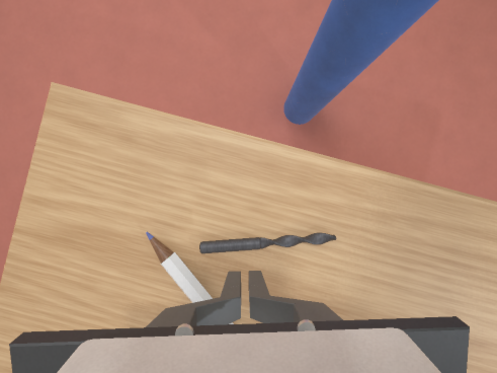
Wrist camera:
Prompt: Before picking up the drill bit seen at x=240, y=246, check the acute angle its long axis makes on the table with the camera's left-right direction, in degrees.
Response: 4

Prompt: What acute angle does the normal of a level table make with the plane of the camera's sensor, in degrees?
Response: 87

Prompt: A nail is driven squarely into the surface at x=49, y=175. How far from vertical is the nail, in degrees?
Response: 0

